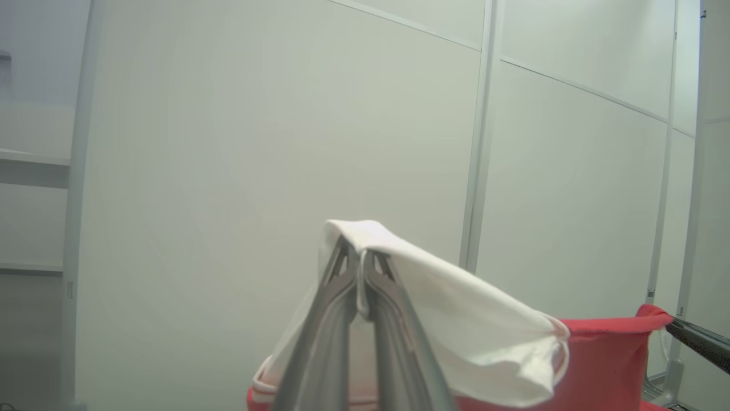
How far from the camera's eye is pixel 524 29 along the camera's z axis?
2.684 ft

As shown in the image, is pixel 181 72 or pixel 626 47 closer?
pixel 181 72

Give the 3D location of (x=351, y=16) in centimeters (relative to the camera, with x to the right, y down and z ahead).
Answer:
(-3.0, -51.5, 70.3)

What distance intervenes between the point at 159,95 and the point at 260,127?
0.689 feet

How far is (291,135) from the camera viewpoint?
0.679 meters

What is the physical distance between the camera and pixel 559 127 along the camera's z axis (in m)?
0.890

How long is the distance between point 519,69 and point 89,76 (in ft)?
3.622

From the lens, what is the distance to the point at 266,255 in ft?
2.211

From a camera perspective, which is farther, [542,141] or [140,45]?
[542,141]

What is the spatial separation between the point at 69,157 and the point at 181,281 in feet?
1.081

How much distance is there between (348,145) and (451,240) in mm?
419

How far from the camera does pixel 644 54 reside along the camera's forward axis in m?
0.905

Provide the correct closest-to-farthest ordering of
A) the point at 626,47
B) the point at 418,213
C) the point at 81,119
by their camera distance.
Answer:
the point at 81,119 < the point at 418,213 < the point at 626,47

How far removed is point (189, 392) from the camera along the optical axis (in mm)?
624

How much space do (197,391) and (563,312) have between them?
1.187m

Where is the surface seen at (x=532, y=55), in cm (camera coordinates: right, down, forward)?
(51.5, -49.9, 83.4)

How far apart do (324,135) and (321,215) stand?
203 mm

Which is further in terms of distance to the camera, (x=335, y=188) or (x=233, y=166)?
(x=335, y=188)

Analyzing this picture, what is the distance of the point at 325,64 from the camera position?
694 millimetres

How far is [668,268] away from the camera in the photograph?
1058 millimetres

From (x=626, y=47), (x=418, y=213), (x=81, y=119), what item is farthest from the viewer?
(x=626, y=47)

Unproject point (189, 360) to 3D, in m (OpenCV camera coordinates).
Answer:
(-0.394, 0.321, 0.623)

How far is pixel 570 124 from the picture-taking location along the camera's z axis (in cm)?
87.0
